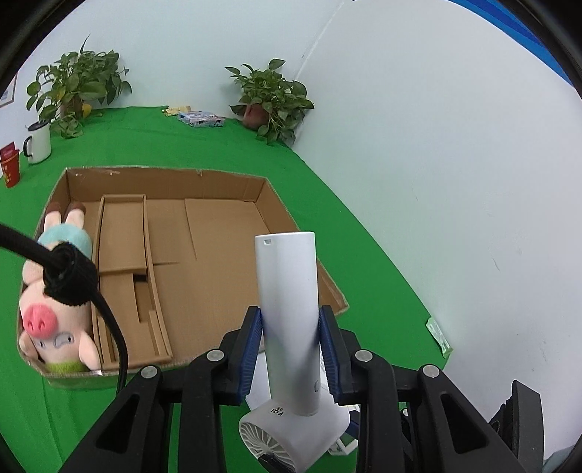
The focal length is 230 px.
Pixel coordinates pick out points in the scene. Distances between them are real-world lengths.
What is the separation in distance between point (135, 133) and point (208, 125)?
34.6 cm

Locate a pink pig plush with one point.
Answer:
(42, 320)

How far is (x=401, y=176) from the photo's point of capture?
2.182 feet

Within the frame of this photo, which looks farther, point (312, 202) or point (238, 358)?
point (312, 202)

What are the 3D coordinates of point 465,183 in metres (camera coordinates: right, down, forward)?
(0.499, -0.162, 0.498)

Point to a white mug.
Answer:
[38, 143]

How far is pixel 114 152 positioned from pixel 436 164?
3.168 feet

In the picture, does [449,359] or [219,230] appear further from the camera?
[449,359]

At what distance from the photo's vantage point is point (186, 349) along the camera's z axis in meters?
0.253

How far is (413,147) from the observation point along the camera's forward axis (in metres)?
0.621

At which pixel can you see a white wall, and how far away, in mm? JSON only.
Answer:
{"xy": [438, 181], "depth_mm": 565}

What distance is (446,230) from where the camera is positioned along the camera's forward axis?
553 millimetres

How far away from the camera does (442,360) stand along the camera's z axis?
458 mm

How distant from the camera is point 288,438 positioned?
0.322ft

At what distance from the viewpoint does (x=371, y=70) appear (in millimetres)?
697

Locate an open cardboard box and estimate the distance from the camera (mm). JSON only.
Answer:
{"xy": [202, 189], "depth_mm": 474}

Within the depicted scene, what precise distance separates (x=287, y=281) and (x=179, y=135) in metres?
0.840

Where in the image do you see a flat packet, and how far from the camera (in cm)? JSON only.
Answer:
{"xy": [200, 119], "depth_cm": 83.5}

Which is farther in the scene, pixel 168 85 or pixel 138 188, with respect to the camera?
pixel 168 85

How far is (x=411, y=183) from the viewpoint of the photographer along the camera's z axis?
0.637 meters

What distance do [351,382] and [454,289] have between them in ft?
2.161

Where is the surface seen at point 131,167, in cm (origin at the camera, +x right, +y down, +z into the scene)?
(-31.1, -14.2, 35.2)

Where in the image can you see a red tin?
[10, 167]
